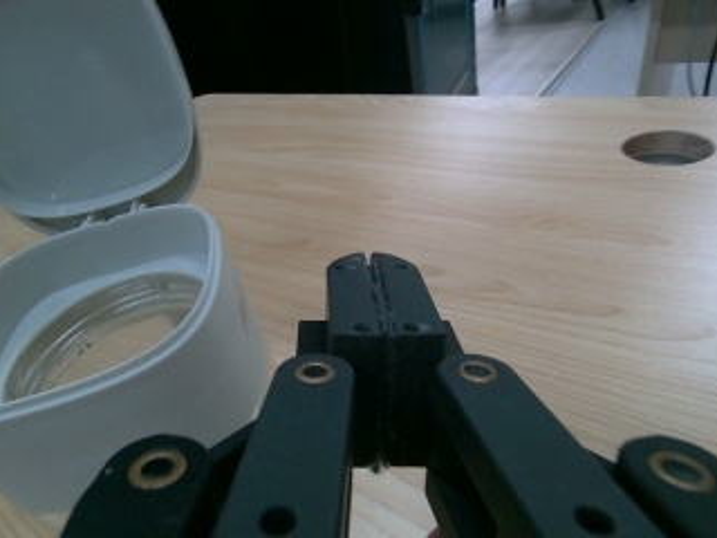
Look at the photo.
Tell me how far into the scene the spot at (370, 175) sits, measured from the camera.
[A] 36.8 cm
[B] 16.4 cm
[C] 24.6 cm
A
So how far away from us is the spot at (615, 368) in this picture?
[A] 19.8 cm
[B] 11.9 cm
A
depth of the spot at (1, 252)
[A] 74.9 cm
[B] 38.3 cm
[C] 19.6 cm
B
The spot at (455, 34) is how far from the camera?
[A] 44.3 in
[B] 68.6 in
B
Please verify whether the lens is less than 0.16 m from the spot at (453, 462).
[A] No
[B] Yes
B
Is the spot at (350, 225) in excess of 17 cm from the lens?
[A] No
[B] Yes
B
